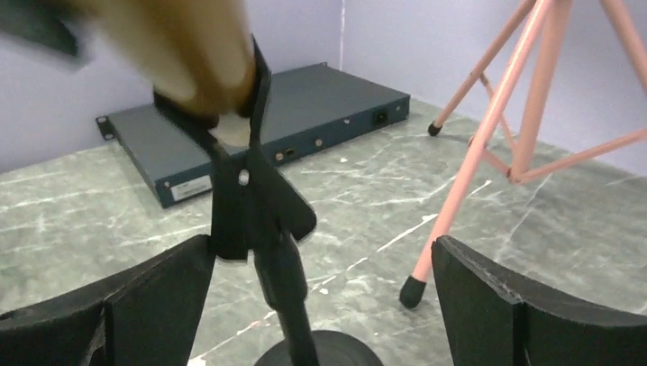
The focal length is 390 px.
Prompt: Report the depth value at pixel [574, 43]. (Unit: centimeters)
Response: Around 53.7 cm.

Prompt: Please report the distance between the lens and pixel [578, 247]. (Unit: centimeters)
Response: Pixel [578, 247] sits about 39.9 cm away.

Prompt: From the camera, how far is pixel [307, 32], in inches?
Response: 34.5 in.

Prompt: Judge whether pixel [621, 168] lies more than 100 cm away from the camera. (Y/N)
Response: N

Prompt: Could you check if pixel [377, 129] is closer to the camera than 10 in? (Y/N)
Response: N

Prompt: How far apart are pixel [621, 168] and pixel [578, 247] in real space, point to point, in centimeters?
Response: Straight line: 21.2 cm.

